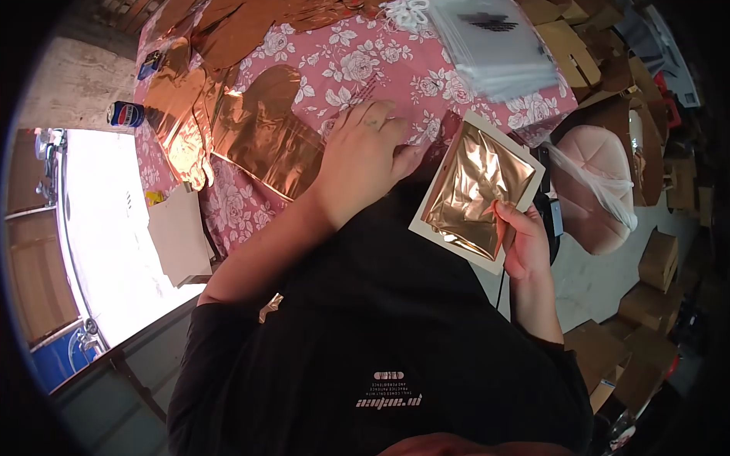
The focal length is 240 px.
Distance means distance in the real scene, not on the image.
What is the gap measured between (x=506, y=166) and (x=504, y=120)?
101 mm

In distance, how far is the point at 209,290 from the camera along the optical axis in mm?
292

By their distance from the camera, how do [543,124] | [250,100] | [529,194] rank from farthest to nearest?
[543,124] > [250,100] > [529,194]

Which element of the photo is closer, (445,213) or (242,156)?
(445,213)

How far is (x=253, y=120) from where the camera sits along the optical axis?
1.138 feet

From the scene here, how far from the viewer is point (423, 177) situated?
0.331 metres

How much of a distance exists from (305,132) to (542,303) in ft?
1.514

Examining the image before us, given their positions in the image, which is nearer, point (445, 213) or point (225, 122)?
point (445, 213)

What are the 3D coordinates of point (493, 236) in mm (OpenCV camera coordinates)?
(187, 13, 310)

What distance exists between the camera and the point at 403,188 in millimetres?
330

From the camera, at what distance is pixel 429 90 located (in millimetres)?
314

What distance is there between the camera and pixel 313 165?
353 millimetres

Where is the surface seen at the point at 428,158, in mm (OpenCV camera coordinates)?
(93, -102, 329)

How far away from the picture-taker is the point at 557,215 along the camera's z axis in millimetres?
598

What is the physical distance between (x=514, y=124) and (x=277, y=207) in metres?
0.424

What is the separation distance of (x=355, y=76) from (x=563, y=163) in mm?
691

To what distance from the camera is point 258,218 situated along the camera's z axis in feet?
1.237

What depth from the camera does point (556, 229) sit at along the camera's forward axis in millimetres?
605

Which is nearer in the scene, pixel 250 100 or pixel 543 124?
pixel 250 100

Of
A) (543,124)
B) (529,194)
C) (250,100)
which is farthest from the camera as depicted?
(543,124)

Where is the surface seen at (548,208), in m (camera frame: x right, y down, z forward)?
(0.624, -0.062, 0.626)

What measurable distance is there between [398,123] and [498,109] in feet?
0.641

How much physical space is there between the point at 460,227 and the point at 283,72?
15.06 inches
